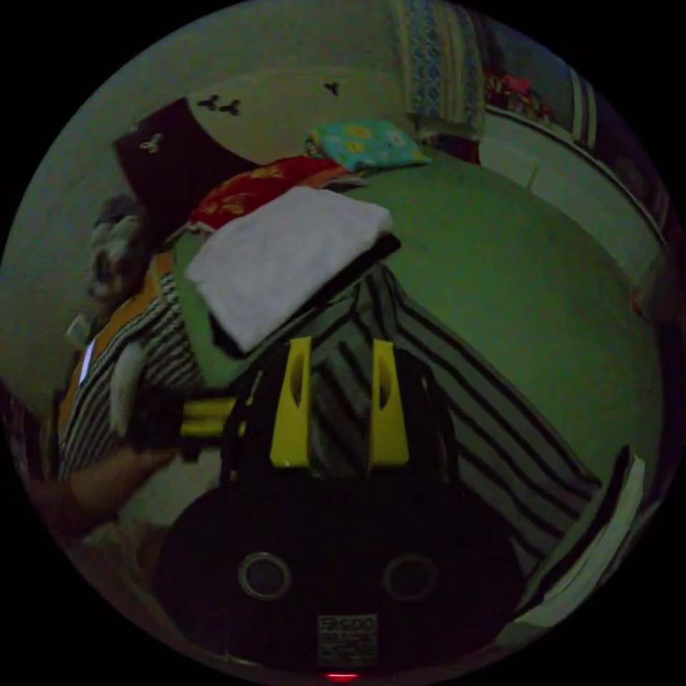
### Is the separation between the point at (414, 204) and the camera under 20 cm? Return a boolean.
false

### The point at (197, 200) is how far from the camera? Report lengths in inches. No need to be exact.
It's about 22 in away.

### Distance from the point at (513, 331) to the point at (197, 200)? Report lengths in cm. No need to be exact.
approx 113 cm

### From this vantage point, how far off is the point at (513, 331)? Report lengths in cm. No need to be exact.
The depth is 29 cm.

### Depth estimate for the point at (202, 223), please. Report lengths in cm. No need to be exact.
About 49 cm.

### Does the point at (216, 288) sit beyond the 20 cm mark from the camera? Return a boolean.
true

